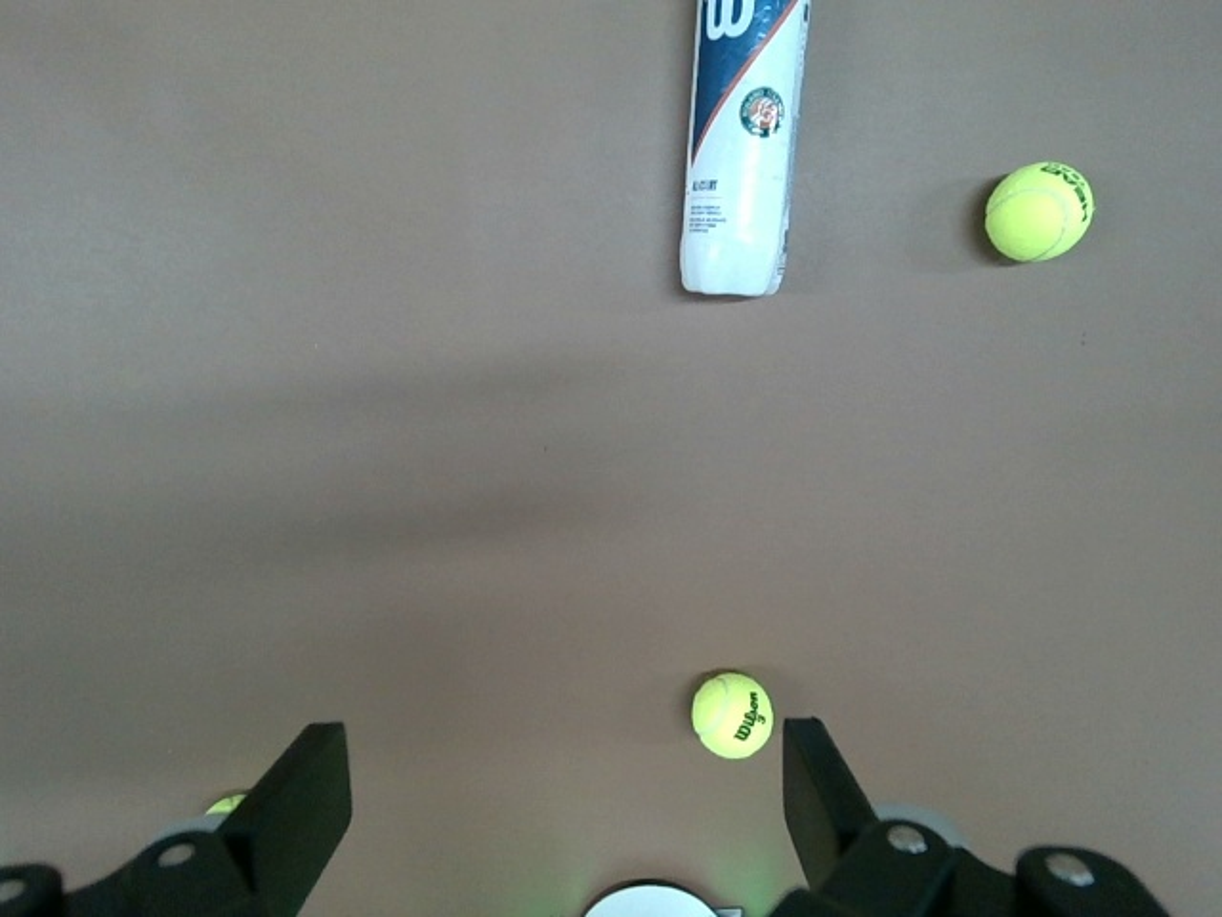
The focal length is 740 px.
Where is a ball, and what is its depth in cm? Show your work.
Pixel: (1041, 209)
Edge pixels: (1039, 163), (1039, 260)
Apparent size = 260 - 163 = 97 px
True size ~ 6.5 cm
Depth = focal length * true size / apparent size = 740 * 6.5 / 97 = 49.6 cm
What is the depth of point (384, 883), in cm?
72.0
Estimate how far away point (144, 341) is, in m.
0.580
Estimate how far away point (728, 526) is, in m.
0.619
